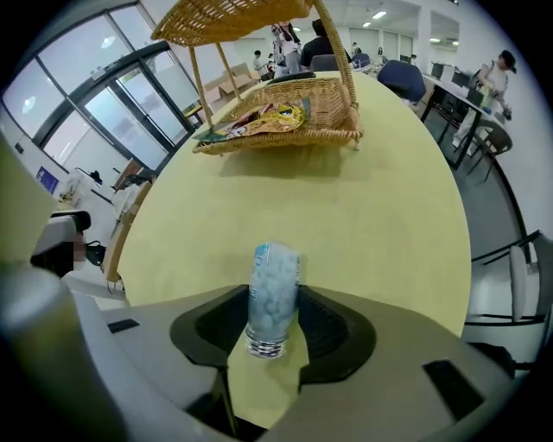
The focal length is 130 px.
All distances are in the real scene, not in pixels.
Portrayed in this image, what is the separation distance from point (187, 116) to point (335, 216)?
4.063 meters

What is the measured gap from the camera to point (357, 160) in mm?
145

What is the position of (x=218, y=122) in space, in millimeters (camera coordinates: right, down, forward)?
(-101, -183, 193)

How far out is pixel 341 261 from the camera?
4.19 inches

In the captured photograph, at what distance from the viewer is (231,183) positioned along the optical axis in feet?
0.628

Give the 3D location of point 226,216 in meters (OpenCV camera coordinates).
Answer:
(-0.061, -0.008, 0.165)

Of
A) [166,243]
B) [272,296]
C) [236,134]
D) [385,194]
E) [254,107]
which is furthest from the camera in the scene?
[254,107]

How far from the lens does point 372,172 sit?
0.132 m

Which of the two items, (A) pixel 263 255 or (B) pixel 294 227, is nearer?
(A) pixel 263 255

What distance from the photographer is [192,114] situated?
229.9 centimetres

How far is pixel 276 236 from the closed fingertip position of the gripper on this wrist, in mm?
49

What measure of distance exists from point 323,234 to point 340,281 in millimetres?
46

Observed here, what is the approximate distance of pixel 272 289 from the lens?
3.40 inches

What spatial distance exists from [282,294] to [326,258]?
0.052 m

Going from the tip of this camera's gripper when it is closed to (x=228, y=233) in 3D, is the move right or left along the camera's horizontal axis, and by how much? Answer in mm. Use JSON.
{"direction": "left", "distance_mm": 48}

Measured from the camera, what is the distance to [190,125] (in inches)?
100.96

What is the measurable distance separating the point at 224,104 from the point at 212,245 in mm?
2946

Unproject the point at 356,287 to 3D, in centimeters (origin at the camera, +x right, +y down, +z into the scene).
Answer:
(7.0, 5.5, 9.4)

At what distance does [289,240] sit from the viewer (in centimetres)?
12.8

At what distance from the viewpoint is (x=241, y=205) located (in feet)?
0.542

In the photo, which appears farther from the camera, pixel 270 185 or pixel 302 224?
pixel 270 185

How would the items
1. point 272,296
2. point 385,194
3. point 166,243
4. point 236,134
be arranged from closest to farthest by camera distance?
1. point 272,296
2. point 385,194
3. point 236,134
4. point 166,243

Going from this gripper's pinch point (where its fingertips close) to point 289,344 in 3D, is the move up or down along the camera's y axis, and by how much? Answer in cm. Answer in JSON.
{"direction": "down", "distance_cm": 6.8}

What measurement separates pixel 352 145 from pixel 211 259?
0.244 meters

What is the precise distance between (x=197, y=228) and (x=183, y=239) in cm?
3.0

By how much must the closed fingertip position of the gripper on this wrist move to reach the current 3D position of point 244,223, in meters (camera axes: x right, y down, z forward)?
(-0.027, -0.052, 0.046)

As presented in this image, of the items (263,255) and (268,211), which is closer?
(263,255)
